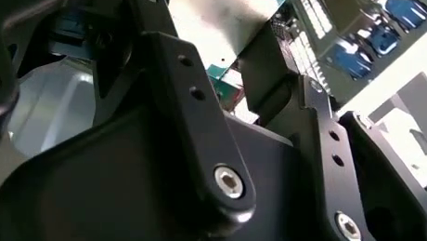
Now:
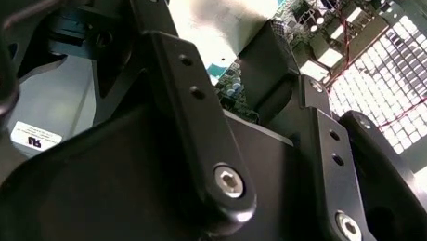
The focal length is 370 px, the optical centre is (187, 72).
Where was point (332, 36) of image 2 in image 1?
hidden
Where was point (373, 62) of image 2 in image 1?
hidden
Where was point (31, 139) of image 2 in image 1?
out of view
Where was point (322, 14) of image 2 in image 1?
hidden
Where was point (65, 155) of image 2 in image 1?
on the gripper
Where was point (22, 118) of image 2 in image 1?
out of view
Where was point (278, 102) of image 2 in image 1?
on the gripper
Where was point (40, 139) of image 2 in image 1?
hidden
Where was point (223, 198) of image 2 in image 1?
on the gripper
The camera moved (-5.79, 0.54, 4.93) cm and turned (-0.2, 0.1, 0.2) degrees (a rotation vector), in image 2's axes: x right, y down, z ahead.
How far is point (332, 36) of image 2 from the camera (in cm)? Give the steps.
In image 1: hidden, so can't triangulate
Depth ≈ 29.9 cm
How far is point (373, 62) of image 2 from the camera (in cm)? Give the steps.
In image 1: hidden, so can't triangulate
Depth ≈ 26.9 cm
